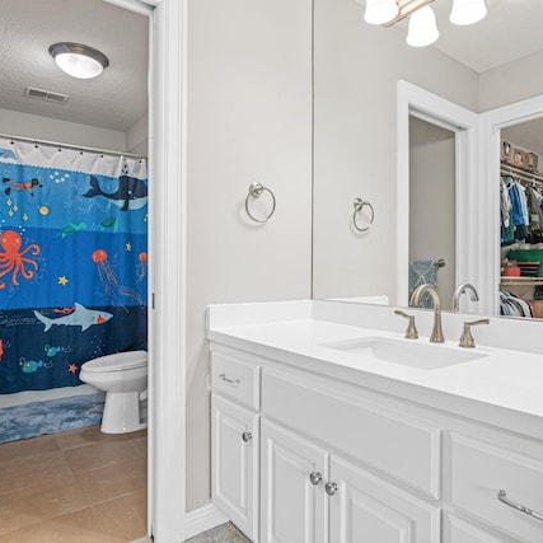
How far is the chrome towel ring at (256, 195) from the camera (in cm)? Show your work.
Edge pixels: (259, 183), (259, 223)
Physical span ~ 17.5 cm
Span in pixels = 223 - 183 = 40 px
Focal length ~ 440 px
Depth = focal length * physical span / span in pixels = 440 * 17.5 / 40 = 192.5 cm
